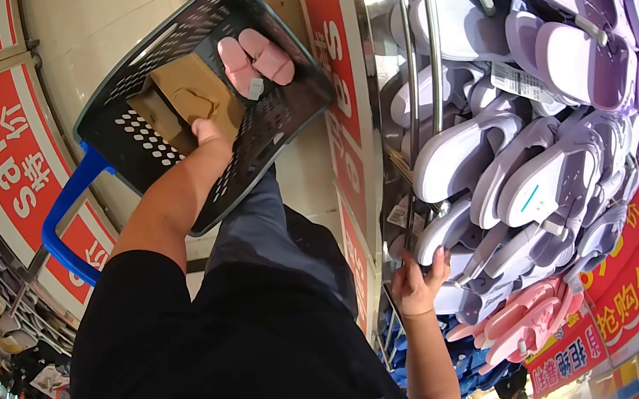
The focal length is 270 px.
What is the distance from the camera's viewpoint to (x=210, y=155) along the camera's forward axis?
16.85 inches

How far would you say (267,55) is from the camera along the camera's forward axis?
77.0cm

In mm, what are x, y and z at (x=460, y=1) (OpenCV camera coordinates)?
(175, -229, 219)

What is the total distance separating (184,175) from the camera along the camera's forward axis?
0.356 meters

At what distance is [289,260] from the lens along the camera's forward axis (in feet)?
1.758

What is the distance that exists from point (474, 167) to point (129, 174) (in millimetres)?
617

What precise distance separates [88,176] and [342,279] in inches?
24.10

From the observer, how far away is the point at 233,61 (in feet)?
2.619

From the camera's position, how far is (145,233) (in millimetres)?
252

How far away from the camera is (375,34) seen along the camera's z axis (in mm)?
303

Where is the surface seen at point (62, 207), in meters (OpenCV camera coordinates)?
(-0.431, 0.016, 0.298)

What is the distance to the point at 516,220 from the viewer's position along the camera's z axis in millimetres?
257

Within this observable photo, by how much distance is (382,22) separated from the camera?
11.66 inches

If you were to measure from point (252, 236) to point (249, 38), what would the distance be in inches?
26.01

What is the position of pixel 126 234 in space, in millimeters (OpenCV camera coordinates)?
(-218, 42, 246)
